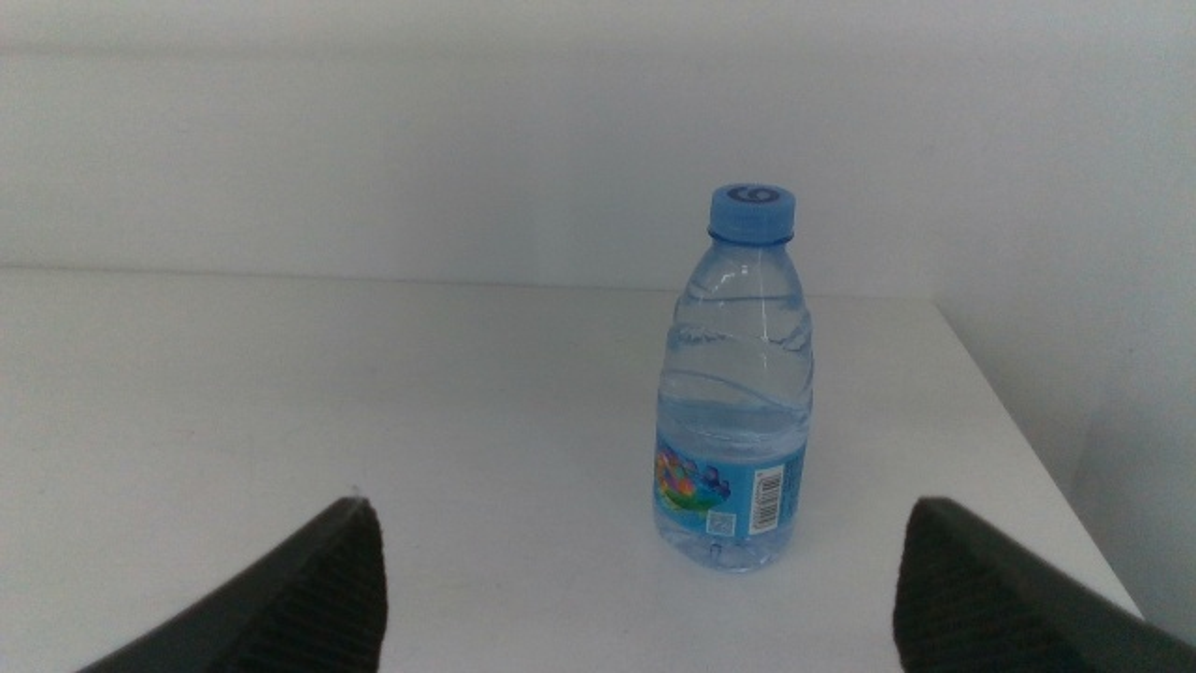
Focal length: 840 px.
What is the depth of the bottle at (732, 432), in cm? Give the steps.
Physical span ≈ 16.7 cm
Edges: (725, 569), (746, 186)
Span in pixels = sqrt((746 - 725)^2 + (569 - 186)^2) = 384 px
Distance from the camera = focal length * physical span / span in pixels = 840 * 16.7 / 384 = 36.5 cm
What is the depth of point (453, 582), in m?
0.38
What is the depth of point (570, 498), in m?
0.43
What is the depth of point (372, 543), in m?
0.11
